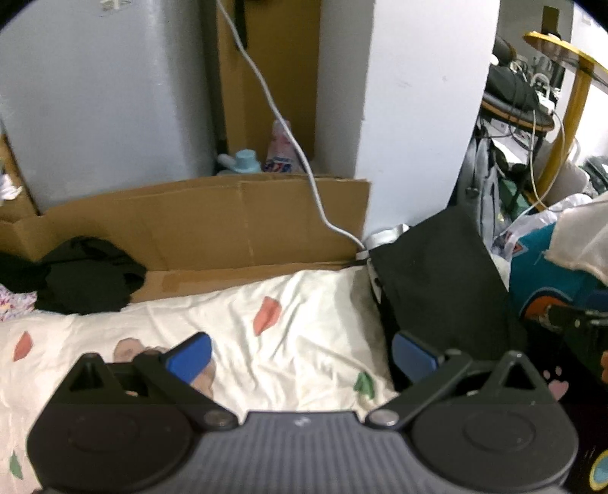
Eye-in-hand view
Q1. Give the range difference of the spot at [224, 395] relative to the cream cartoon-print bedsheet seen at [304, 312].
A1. -3.9 inches

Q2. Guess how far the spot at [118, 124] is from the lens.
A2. 15.8 inches

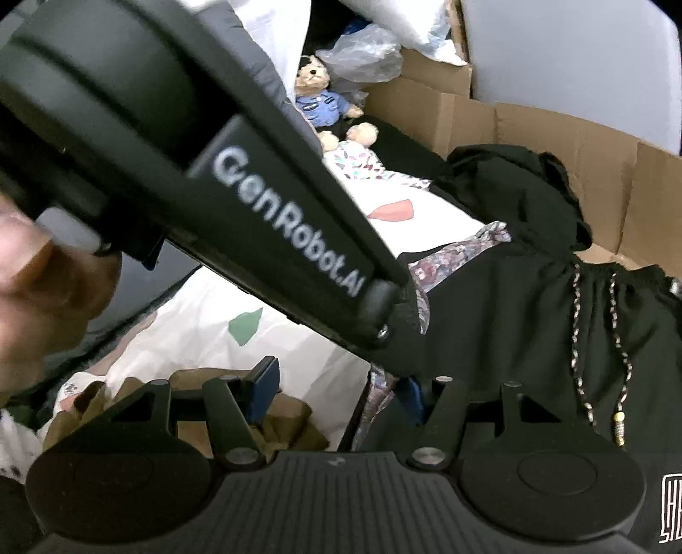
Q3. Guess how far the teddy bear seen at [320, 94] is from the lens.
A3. 24.8 inches

